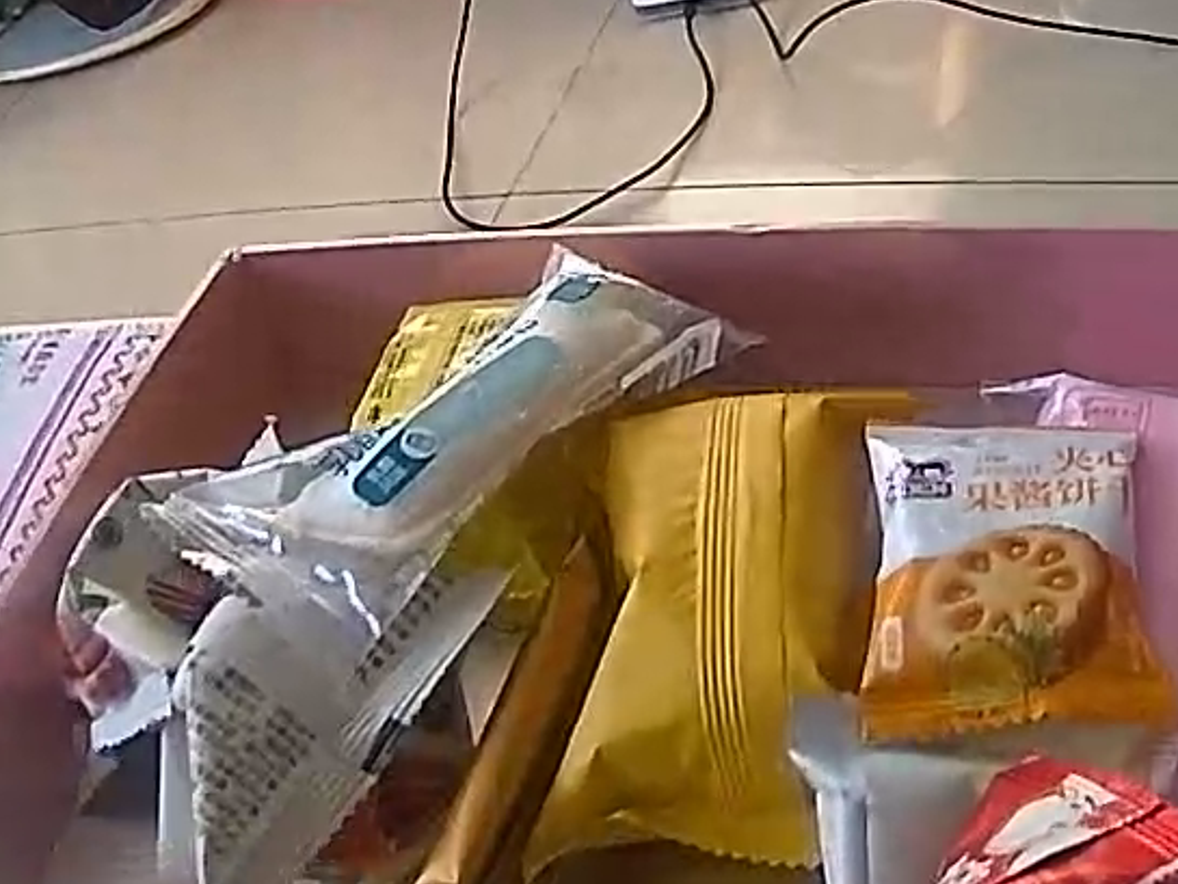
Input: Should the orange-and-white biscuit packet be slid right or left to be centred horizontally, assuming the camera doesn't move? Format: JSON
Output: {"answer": "left"}
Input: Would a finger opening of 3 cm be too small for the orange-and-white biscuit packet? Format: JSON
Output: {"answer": true}
